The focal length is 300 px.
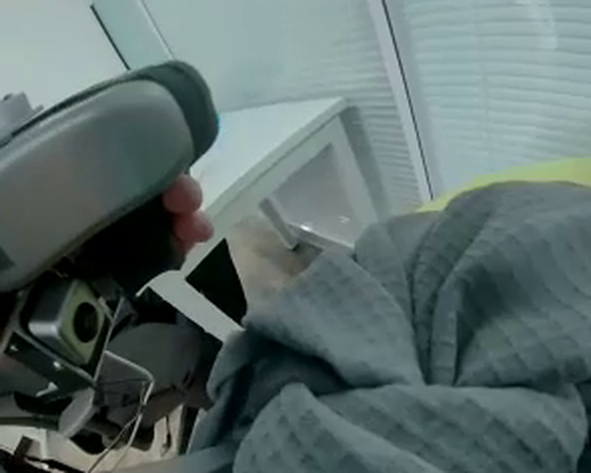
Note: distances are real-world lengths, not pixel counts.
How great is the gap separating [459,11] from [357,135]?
43.4 centimetres

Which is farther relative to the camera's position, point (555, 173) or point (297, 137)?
point (297, 137)

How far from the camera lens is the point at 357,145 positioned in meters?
0.849

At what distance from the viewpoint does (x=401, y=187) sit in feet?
2.737

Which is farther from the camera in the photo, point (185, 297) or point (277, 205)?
point (277, 205)

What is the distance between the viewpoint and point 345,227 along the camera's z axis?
4.287ft

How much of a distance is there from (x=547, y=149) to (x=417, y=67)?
0.307 metres

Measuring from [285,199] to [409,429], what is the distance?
149.4cm

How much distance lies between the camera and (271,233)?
79.05 inches

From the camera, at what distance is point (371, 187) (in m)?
0.948

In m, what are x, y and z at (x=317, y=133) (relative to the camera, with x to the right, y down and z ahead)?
(0.044, -0.248, 0.740)

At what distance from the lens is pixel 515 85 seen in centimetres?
41.4

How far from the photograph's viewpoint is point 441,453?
0.171 ft

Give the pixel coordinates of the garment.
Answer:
(549, 313)

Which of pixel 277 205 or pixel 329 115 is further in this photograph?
pixel 277 205

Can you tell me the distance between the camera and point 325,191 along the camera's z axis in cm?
119.7

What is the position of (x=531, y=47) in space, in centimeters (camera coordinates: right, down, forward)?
(33.6, -32.4, 35.1)
